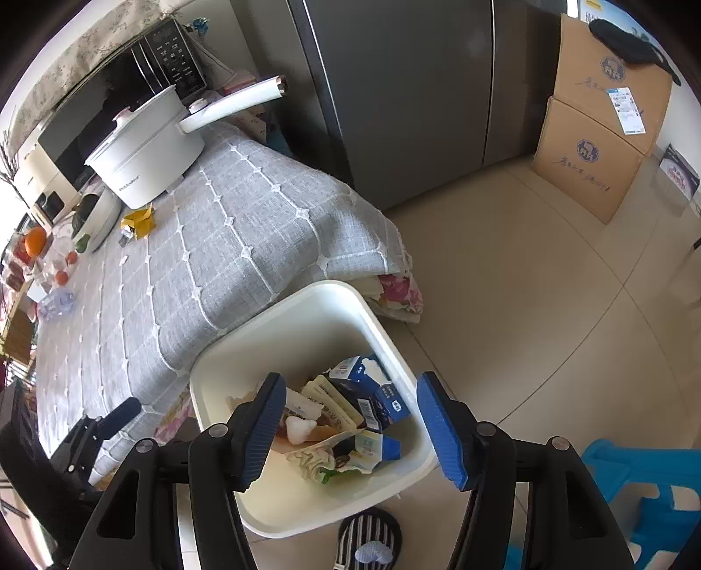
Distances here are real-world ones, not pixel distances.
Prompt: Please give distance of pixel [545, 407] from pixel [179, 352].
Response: approximately 60.0cm

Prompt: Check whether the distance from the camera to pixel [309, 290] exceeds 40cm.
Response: no

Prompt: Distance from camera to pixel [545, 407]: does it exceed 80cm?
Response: no

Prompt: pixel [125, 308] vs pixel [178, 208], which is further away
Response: pixel [178, 208]

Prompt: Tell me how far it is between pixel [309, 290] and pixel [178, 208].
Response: approximately 28.4cm

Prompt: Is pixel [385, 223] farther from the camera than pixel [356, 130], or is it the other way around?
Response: pixel [356, 130]

